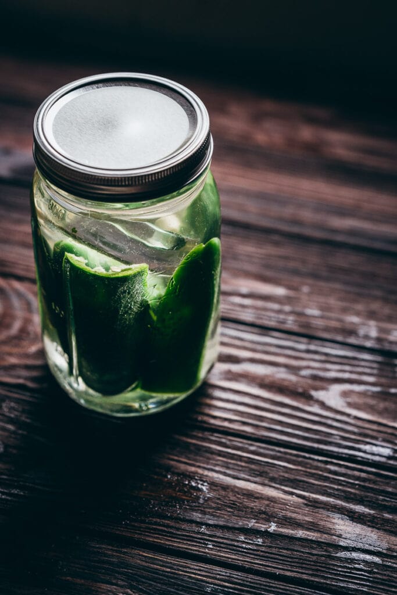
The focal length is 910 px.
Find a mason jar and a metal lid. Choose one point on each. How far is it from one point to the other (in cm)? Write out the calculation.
Mason jar: pixel (127, 242), depth: about 38.9 cm
Metal lid: pixel (122, 137), depth: about 37.6 cm
Gap across the image: about 4.2 cm
Depth gap = 38.9 - 37.6 = 1.3 cm
Total distance = sqrt(gap across the image^2 + depth gap^2) = sqrt(4.2^2 + 1.3^2) = 4.4 cm
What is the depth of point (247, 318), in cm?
50.0
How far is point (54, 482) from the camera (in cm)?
42.3
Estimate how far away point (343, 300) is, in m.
0.514
